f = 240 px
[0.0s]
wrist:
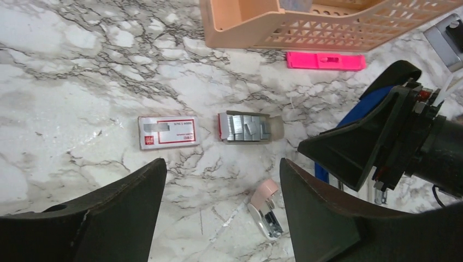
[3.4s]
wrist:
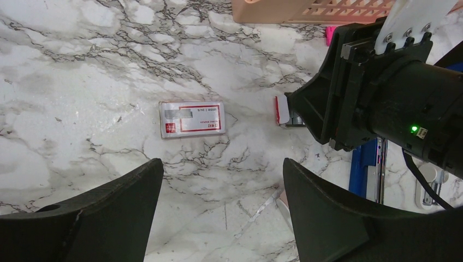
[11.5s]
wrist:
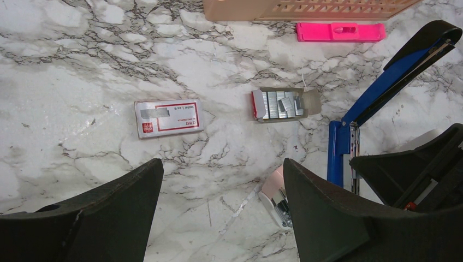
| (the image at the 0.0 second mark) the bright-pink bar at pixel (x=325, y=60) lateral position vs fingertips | right by 16 cm |
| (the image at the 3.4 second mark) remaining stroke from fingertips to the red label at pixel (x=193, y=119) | 9 cm |
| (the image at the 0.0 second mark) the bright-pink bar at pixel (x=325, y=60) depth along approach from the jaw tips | 25 cm |
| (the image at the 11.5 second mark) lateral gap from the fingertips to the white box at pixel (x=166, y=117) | left by 6 cm |
